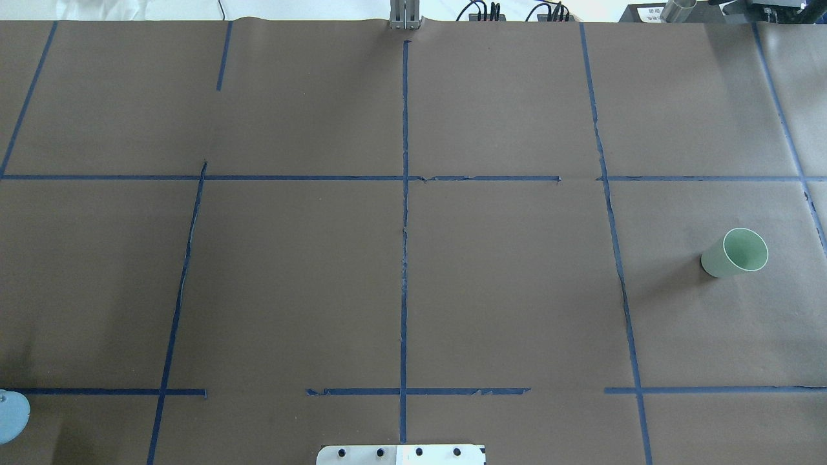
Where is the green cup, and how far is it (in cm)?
(742, 248), 80.7 cm
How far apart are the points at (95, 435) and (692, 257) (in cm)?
107.6
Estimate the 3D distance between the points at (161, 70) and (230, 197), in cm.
36.1
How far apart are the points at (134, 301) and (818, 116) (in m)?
1.402
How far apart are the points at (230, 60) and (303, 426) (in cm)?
77.0
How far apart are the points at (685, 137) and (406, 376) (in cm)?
74.3
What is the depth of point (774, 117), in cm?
95.5
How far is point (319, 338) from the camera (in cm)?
78.8
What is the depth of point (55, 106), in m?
0.943
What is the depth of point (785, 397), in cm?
76.1
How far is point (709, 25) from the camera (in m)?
1.046
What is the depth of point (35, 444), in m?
0.718
